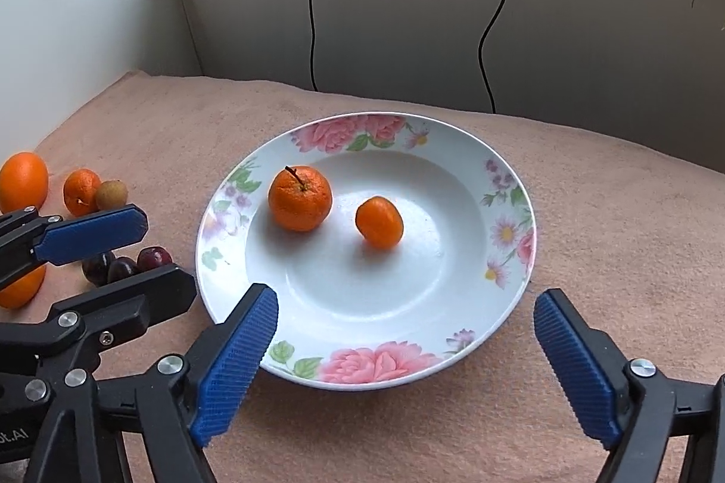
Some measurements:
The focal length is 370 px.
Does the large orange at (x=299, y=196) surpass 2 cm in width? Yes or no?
Yes
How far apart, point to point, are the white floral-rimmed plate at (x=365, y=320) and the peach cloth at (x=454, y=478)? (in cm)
8.7 cm
